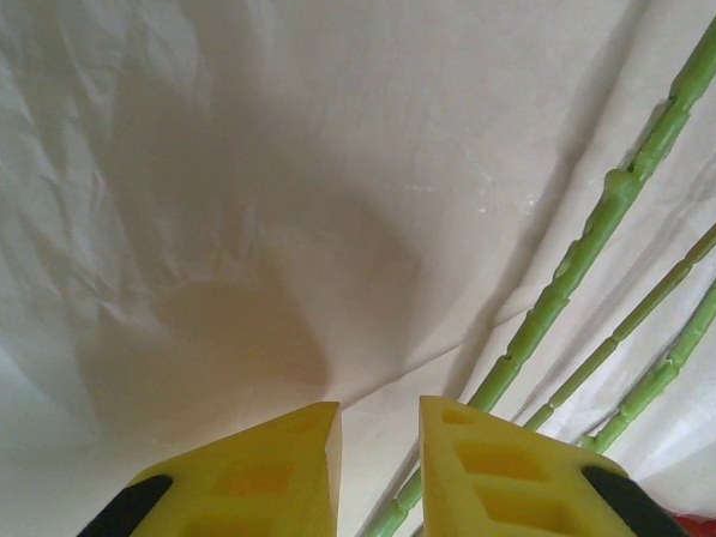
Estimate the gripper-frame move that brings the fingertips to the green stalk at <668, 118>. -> Right: 6.0 cm, then up: 5.5 cm, then forward: 2.8 cm.
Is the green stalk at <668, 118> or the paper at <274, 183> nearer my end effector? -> The paper.
